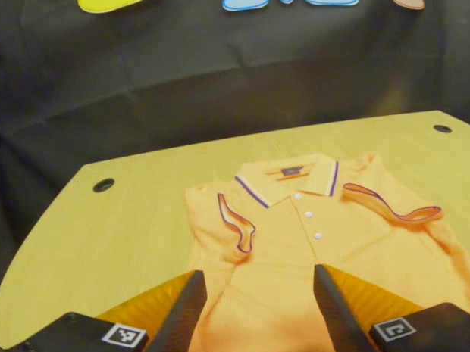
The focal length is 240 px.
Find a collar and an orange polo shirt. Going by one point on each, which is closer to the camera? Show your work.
Collar: at (271, 190), depth ≈ 37.7 cm
Orange polo shirt: at (307, 211), depth ≈ 32.4 cm
Compare the depths: 32.4 < 37.7
Answer: orange polo shirt
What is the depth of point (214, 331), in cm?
17.5
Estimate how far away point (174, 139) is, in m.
0.655
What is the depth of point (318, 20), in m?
0.513
